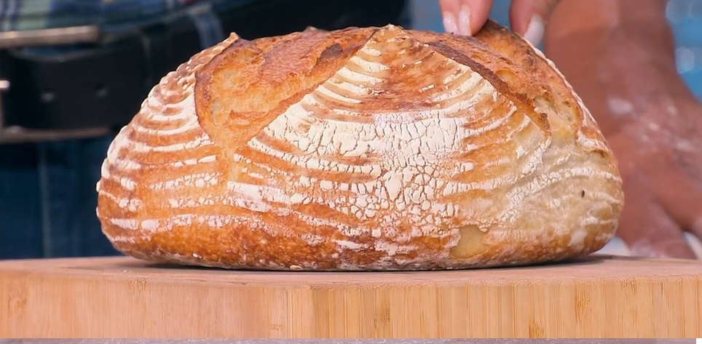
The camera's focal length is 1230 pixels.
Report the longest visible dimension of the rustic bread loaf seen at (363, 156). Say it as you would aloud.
Twenty-three centimetres

